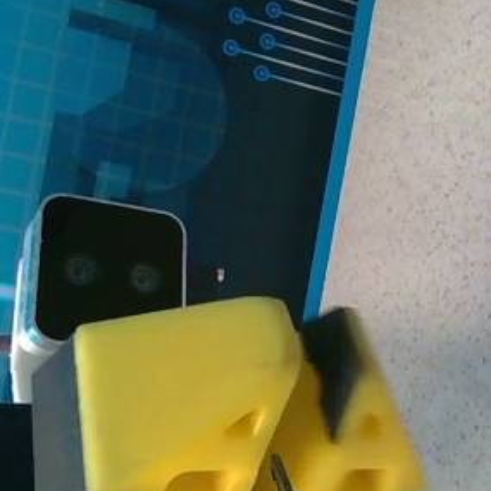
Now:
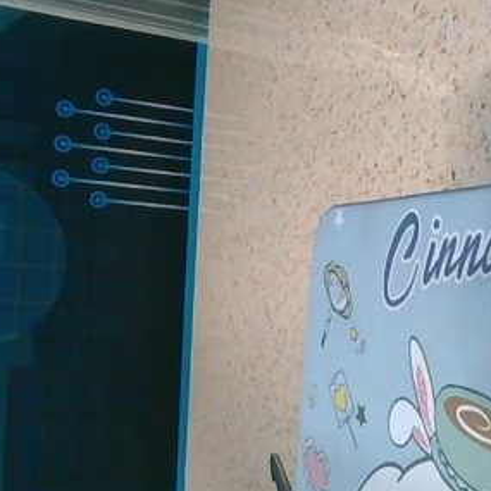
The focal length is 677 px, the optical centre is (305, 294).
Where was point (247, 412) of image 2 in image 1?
[409, 246]
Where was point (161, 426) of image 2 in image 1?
[289, 295]
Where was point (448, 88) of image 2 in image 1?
out of view
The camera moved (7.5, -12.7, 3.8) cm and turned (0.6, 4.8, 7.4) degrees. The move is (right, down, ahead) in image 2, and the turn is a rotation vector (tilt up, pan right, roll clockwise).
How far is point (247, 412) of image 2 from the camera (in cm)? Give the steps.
In image 1: (409, 246)
Lens distortion: small
Corrected for the turn = (409, 246) rotated by (-0.6, -4.8, -7.4) degrees = (345, 244)
Disparity in y = 244 - 412 = -168 px
Pixels from centre = 244 - 294 = -50 px
Depth = (focal length * move down - pixels from centre * move ahead) / disparity = (677 * (-12.7) - (-50) * 3.8) / (-168) = (-8597.9 - (-190)) / (-168) = -8407.9 / (-168) = 50.0 cm
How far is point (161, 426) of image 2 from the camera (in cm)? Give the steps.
In image 1: (289, 295)
Lens distortion: small
Corrected for the turn = (289, 295) rotated by (-0.6, -4.8, -7.4) degrees = (233, 308)
Disparity in y = 308 - 426 = -118 px
Pixels from centre = 308 - 294 = 14 px
Depth = (focal length * move down - pixels from centre * move ahead) / disparity = (677 * (-12.7) - 14 * 3.8) / (-118) = (-8597.9 - 53.2) / (-118) = -8651.1 / (-118) = 73.3 cm
